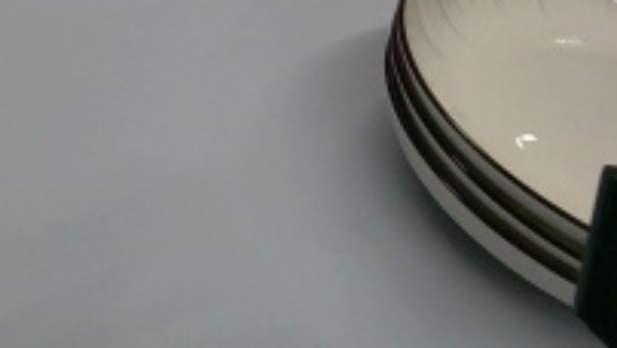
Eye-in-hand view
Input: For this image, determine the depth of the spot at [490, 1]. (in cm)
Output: Around 28.6 centimeters.
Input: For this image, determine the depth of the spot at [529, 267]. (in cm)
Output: Around 18.9 centimeters.
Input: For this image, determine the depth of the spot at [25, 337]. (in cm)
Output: Around 16.6 centimeters.
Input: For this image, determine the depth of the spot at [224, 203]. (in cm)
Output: Around 21.5 centimeters.
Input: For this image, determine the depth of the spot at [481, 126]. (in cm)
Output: Around 25.4 centimeters.
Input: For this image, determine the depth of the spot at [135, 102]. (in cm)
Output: Around 23.8 centimeters.
